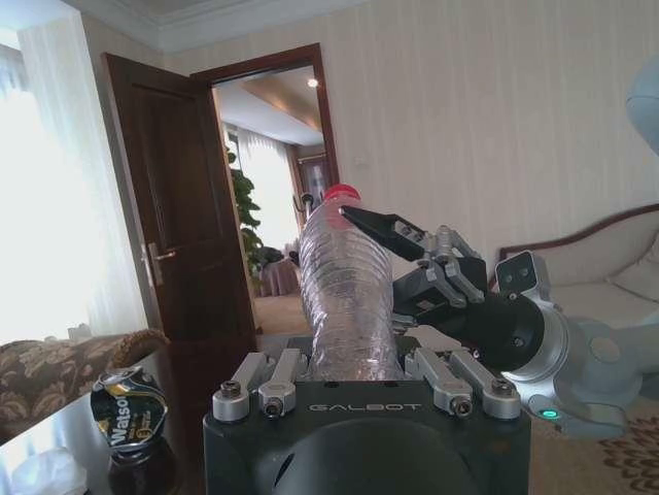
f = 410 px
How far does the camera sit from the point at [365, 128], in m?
2.543 m
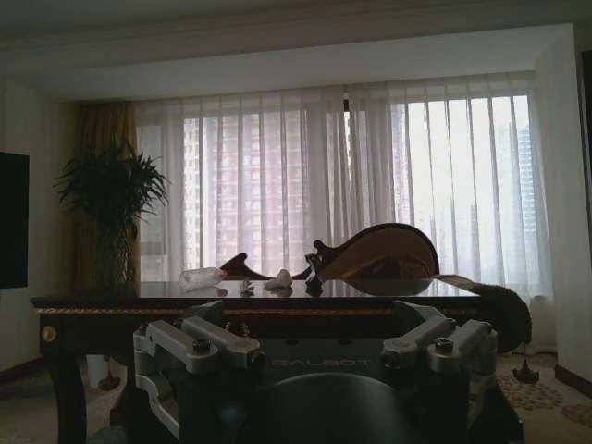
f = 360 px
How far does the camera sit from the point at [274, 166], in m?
3.208 m
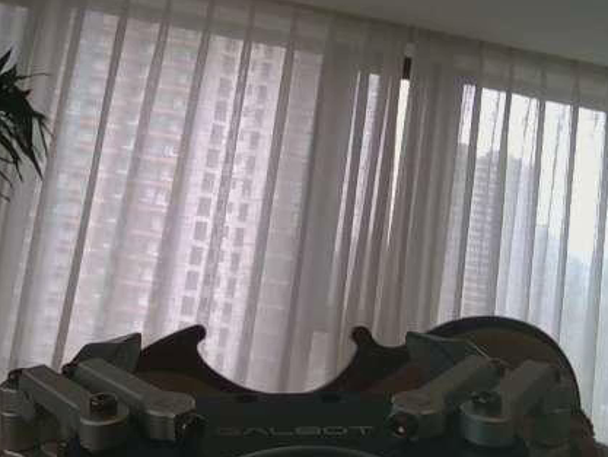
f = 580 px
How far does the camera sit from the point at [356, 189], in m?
2.615 m
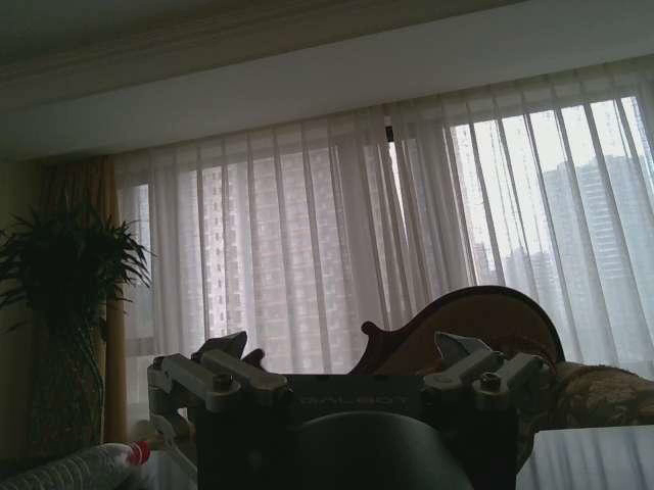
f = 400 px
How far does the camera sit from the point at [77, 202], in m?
2.680 m
